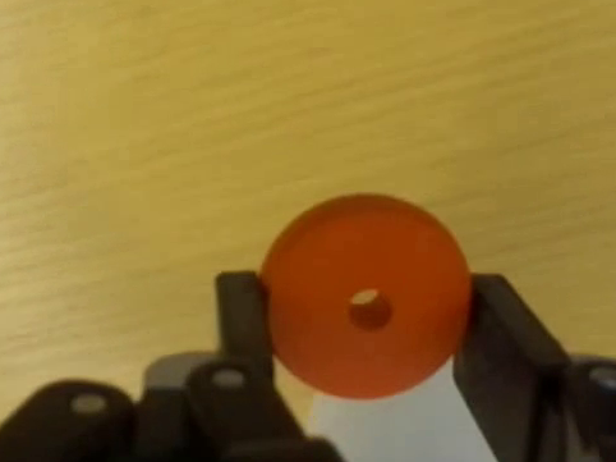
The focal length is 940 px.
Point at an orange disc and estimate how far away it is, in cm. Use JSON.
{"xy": [363, 275], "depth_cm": 16.8}
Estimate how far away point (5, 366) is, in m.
0.317
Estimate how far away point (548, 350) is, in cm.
13.7
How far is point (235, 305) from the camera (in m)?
0.151
